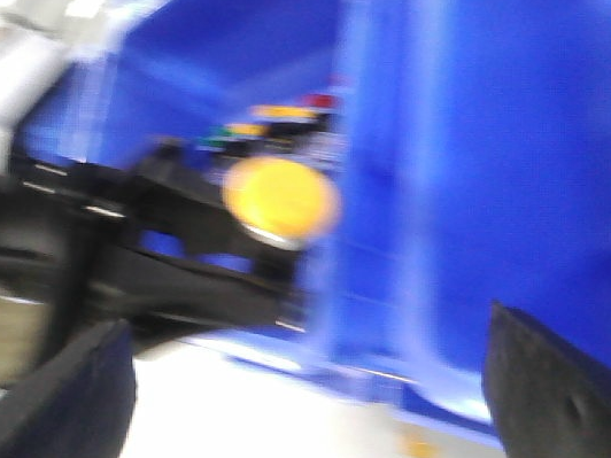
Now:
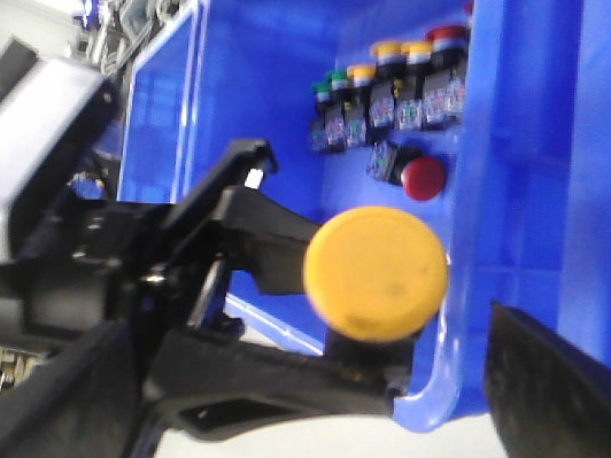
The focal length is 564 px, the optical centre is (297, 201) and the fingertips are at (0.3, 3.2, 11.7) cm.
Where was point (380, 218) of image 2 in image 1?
[295, 168]
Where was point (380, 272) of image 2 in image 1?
[294, 198]
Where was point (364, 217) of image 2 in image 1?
[285, 166]
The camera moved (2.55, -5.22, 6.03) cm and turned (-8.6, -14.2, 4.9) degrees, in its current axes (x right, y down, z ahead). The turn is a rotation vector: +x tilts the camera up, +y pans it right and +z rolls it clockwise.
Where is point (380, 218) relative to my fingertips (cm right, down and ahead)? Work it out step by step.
Match in image 1: (295, 168)
Lens distortion: small
Corrected for the turn = (295, 168) rotated by (8.6, 14.2, -4.9) degrees = (432, 73)
Shift in y = 73 − 218 = -145 px
Pixels from centre = 73 − 201 = -128 px
Depth = (focal length × move down − pixels from centre × move ahead) ÷ shift = (564 × (-5.22) − (-128) × 6.03) ÷ (-145) = (-2944.08 − (-771.84)) ÷ (-145) = -2172.24 ÷ (-145) = 15.0 cm
Right of the camera = (x − centre x) × depth ÷ focal length = (380 − 297) × 15.0 ÷ 564 = 2.2 cm
Down from the camera = (y − centre y) × depth ÷ focal length = (218 − 201) × 15.0 ÷ 564 = 0.5 cm
Offset = (right, down, depth) − fingertips = (2.2, 0.5, 15.0) − (0.3, 3.2, 11.7) = (1.9, -2.7, 3.3) cm
Between the fingers? no
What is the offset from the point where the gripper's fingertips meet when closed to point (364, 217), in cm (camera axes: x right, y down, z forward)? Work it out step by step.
Match in image 1: (285, 166)
Lens distortion: small
Corrected for the turn = (285, 166) rotated by (8.6, 14.2, -4.9) degrees = (421, 72)
Shift in y = 72 − 217 = -145 px
Pixels from centre = 72 − 201 = -129 px
Depth = (focal length × move down − pixels from centre × move ahead) ÷ shift = (564 × (-5.22) − (-129) × 6.03) ÷ (-145) = (-2944.08 − (-777.87)) ÷ (-145) = -2166.21 ÷ (-145) = 14.9 cm
Right of the camera = (x − centre x) × depth ÷ focal length = (364 − 297) × 14.9 ÷ 564 = 1.8 cm
Down from the camera = (y − centre y) × depth ÷ focal length = (217 − 201) × 14.9 ÷ 564 = 0.4 cm
Offset = (right, down, depth) − fingertips = (1.8, 0.4, 14.9) − (0.3, 3.2, 11.7) = (1.5, -2.8, 3.2) cm
Between the fingers? no
